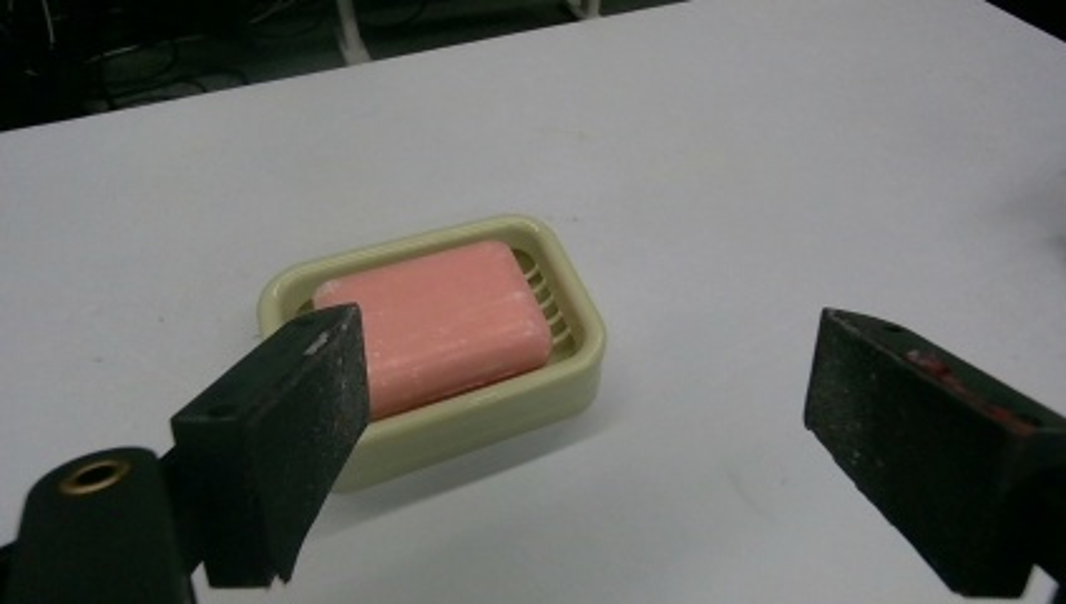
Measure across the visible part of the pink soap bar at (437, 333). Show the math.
Actual size ≈ 5.2 cm
Opposite edges: (413, 259), (457, 393)
Size in the image = √((457 − 413)² + (393 − 259)²) = 141 px
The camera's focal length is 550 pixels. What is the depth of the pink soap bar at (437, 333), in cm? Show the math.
Distance from the camera = focal length × actual size / size in the image = 550 × 5.2 / 141 = 20.3 cm
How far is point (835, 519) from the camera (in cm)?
20.1
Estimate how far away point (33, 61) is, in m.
1.149
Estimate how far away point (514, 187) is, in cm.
29.6
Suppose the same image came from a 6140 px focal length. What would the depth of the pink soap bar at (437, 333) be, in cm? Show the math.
Distance from the camera = focal length × actual size / size in the image = 6140 × 5.2 / 141 = 226.4 cm
